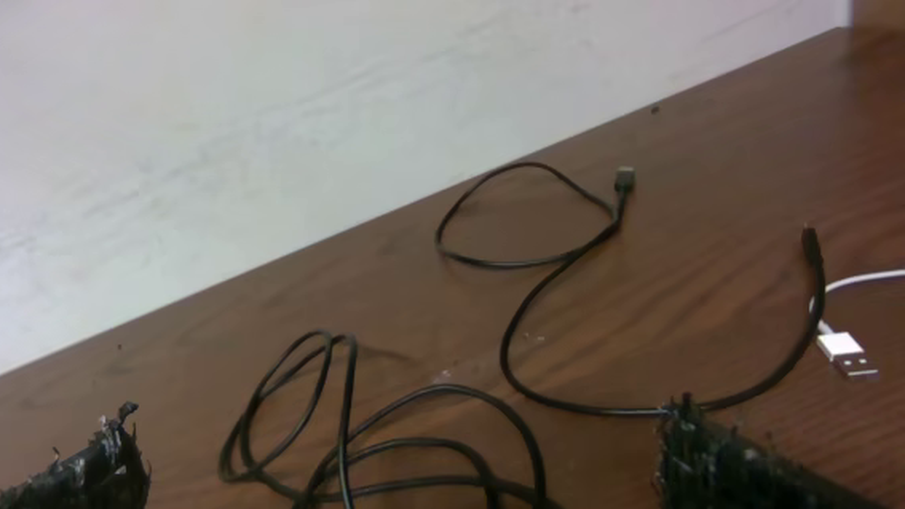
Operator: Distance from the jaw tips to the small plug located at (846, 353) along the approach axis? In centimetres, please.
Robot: 14.9
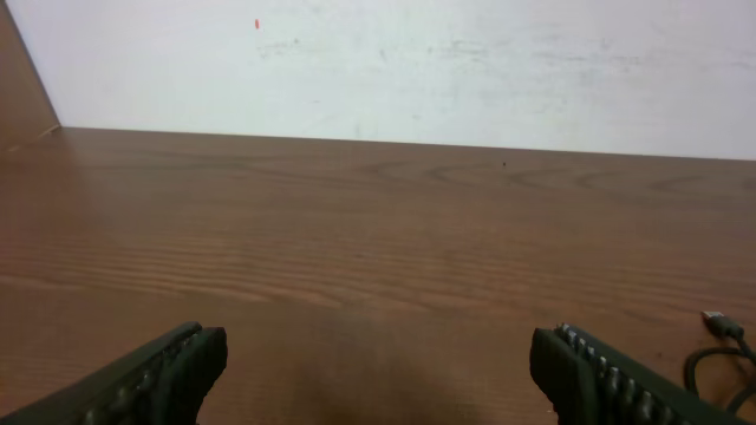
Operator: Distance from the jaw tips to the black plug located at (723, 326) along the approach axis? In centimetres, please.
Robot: 16.6
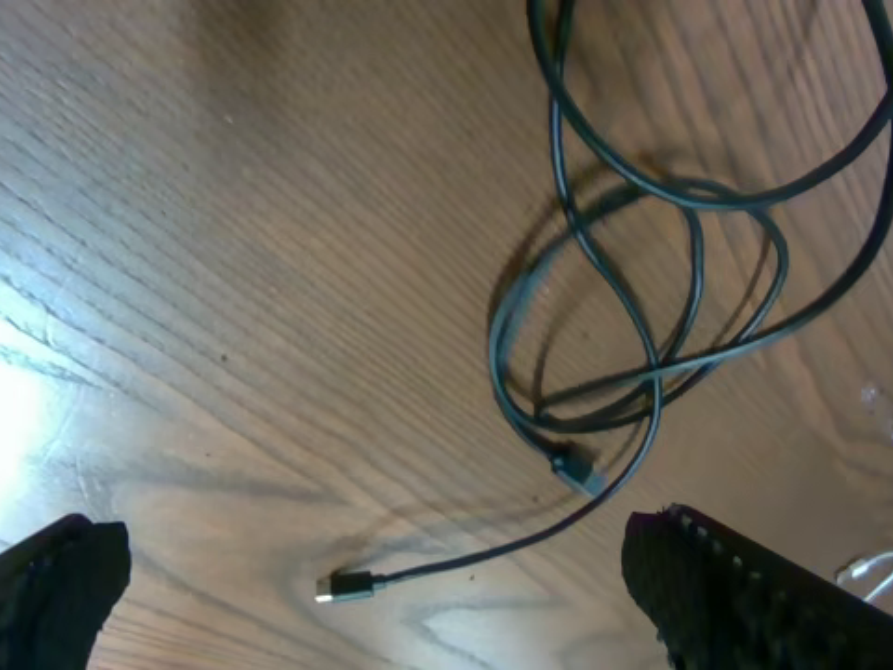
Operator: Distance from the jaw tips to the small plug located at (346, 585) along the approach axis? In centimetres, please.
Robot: 13.5
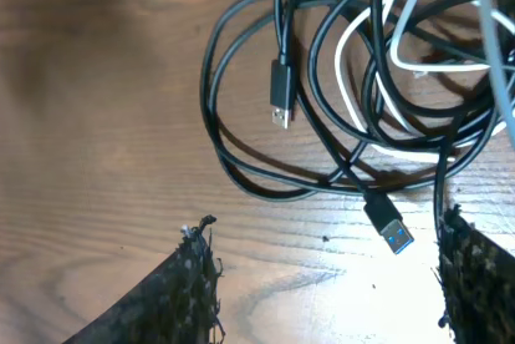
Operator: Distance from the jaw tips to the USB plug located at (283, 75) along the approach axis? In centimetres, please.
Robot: 14.8
